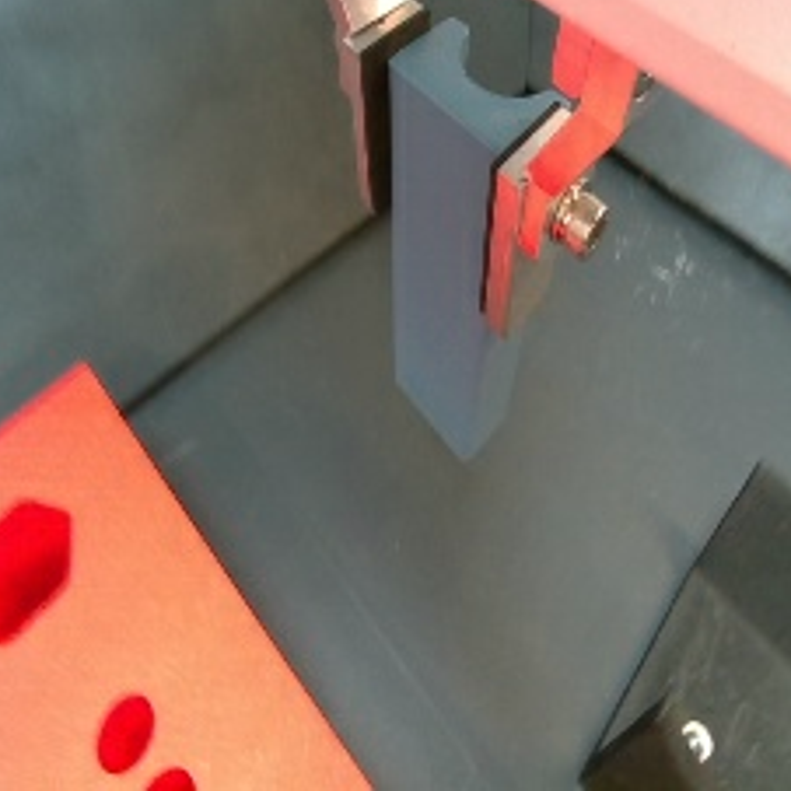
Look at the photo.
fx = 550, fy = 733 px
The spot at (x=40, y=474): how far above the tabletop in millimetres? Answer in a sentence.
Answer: The spot at (x=40, y=474) is 50 millimeters above the tabletop.
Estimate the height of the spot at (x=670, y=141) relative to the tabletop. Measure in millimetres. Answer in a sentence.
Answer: Measured up from the tabletop, the spot at (x=670, y=141) is at 22 millimeters.
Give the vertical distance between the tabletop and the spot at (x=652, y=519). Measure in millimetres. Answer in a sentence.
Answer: Relative to the tabletop, the height of the spot at (x=652, y=519) is 0 millimeters.
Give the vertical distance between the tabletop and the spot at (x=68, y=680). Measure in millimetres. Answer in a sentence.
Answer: Measured up from the tabletop, the spot at (x=68, y=680) is at 50 millimeters.
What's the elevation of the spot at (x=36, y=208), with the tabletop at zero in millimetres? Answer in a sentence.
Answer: Relative to the tabletop, the height of the spot at (x=36, y=208) is 62 millimeters.
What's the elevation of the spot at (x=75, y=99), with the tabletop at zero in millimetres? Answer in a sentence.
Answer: The spot at (x=75, y=99) is 79 millimeters above the tabletop.
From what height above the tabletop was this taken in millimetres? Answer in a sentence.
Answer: The lens's height over the tabletop is 215 millimeters.
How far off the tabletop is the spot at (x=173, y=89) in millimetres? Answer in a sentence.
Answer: Measured up from the tabletop, the spot at (x=173, y=89) is at 71 millimeters.
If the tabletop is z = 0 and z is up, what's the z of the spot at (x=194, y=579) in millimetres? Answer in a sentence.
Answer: The spot at (x=194, y=579) is 50 millimeters above the tabletop.
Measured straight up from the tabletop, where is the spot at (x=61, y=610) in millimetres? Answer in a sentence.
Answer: Measured up from the tabletop, the spot at (x=61, y=610) is at 50 millimeters.
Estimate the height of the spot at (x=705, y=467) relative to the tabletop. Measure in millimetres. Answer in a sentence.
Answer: Measured up from the tabletop, the spot at (x=705, y=467) is at 0 millimeters.
